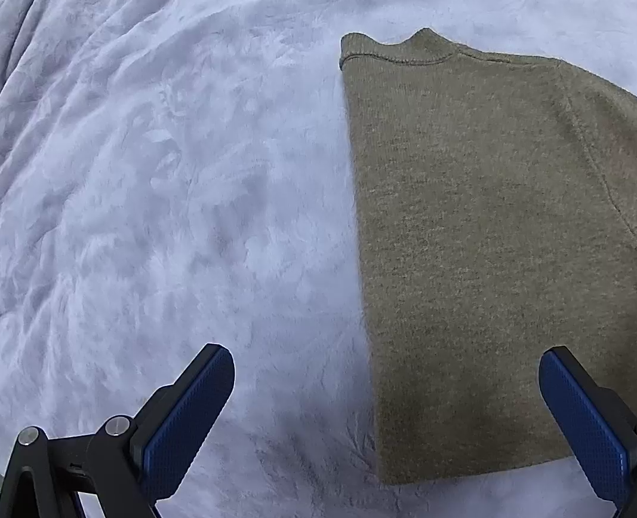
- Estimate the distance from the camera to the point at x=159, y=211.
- From where the picture was taken, the point at x=159, y=211 is about 27.8 cm away.
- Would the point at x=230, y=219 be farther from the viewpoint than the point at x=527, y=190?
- yes
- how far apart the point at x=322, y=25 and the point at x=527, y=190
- The direct distance between the point at x=322, y=25 and the point at x=527, y=190 works out to 22.4 cm.
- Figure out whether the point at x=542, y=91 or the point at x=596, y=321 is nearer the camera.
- The point at x=596, y=321 and the point at x=542, y=91 differ in depth, and the closer of them is the point at x=596, y=321.
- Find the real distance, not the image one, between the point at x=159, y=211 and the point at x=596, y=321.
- The estimated distance from the point at x=596, y=321 to the point at x=159, y=211 is 31.6 cm.
